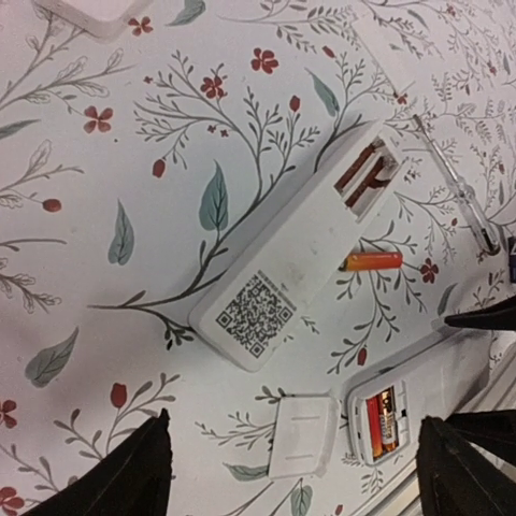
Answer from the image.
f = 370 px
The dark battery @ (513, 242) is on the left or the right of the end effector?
The dark battery @ (513, 242)? right.
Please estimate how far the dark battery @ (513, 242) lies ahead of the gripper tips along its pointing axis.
Approximately 0.210 m.
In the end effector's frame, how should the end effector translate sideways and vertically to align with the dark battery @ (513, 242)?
You'd move 0.200 m to the right and 0.031 m down.
